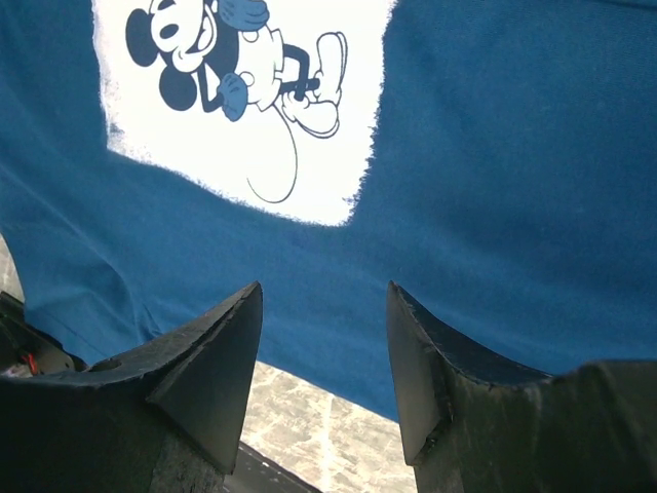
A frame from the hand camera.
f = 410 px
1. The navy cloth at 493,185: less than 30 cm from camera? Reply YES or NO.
YES
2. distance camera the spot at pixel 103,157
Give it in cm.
27.4 cm
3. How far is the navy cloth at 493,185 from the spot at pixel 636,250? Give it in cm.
6.5 cm
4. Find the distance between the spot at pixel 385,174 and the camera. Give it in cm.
20.1 cm
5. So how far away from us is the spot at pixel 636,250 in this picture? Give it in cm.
16.9 cm
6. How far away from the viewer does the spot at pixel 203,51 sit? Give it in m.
0.215 m
